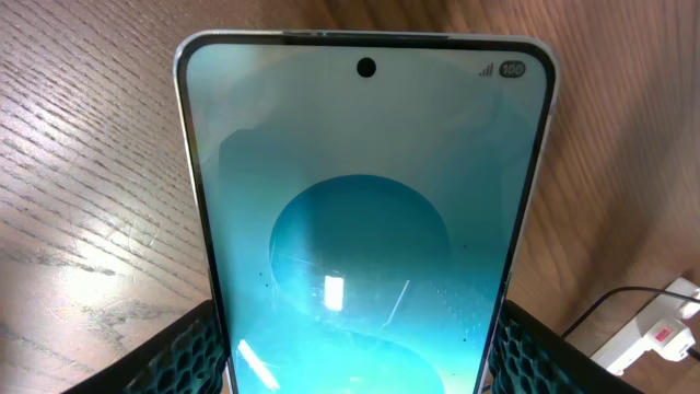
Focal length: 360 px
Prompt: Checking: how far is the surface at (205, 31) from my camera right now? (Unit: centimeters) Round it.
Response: 16 cm

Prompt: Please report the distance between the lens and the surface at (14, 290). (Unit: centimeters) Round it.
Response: 19 cm

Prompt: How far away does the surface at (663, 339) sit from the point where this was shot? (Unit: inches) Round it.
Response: 18 in

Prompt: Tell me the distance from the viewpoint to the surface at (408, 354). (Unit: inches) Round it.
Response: 4 in

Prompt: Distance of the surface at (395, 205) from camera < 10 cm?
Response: yes

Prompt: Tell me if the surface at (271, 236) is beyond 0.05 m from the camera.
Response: yes

